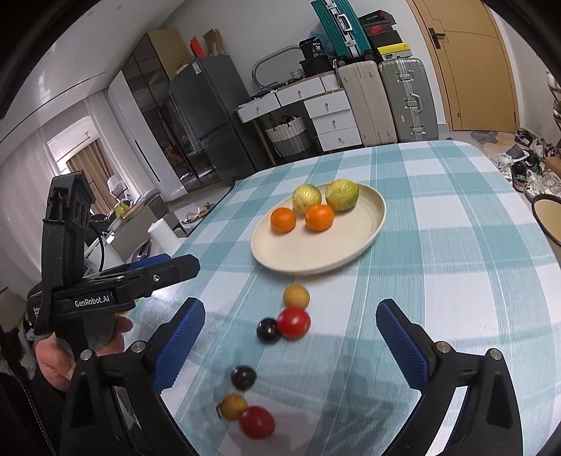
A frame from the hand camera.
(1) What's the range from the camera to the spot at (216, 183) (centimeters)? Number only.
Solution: 254.7
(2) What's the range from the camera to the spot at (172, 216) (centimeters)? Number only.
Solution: 159.5
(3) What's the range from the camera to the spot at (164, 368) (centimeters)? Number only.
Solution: 6.2
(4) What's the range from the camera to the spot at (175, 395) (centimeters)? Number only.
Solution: 18.0
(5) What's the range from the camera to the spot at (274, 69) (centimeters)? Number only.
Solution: 157.7
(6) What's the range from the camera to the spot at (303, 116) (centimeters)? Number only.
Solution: 169.3
